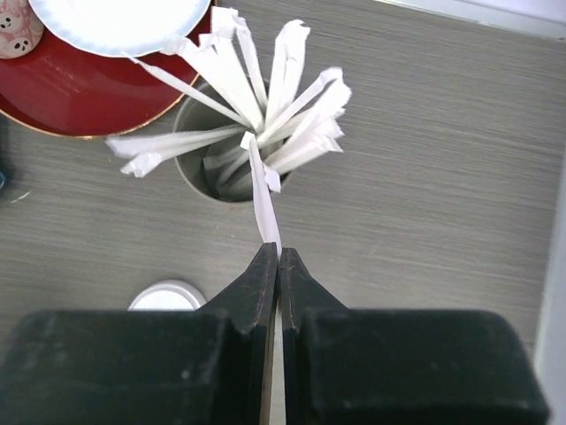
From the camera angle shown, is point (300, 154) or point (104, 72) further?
point (104, 72)

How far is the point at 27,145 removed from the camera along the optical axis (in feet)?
1.35

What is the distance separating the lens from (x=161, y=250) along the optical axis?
0.42 metres

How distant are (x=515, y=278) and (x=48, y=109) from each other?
2.045 feet

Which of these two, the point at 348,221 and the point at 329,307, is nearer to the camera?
the point at 329,307

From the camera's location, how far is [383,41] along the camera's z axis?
1.458 feet

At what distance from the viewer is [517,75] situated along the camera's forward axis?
1.501ft

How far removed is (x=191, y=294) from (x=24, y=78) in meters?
0.32

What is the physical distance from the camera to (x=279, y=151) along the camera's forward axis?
0.26 metres

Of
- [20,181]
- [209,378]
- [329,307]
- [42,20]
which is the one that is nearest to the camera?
[209,378]

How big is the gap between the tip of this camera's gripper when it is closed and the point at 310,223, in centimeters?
28.7

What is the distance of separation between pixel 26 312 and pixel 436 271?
0.51 meters

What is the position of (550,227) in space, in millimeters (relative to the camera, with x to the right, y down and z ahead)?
(356, 21, 458)

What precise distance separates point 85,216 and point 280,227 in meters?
0.24

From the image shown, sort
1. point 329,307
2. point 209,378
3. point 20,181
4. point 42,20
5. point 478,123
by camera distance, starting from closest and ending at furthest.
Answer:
point 209,378 → point 329,307 → point 42,20 → point 20,181 → point 478,123

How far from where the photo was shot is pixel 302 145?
250 millimetres

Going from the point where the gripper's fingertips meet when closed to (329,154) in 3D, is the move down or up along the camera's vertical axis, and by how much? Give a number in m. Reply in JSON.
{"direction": "up", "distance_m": 0.090}

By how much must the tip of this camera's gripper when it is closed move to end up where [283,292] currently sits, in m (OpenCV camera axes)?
(0.003, 0.003, -0.057)

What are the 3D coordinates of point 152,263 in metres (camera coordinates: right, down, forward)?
(-0.160, 0.062, 0.419)

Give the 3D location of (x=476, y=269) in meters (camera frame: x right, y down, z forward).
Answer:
(0.251, 0.075, 0.449)

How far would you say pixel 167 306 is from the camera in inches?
15.54

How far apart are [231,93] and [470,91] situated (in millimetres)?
351

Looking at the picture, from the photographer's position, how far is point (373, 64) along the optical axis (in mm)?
443

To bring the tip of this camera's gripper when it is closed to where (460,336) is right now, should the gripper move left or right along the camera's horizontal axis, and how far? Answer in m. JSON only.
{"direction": "right", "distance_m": 0.020}

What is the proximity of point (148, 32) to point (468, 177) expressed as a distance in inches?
16.99

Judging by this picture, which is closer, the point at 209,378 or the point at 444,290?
the point at 209,378

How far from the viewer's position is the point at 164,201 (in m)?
0.42
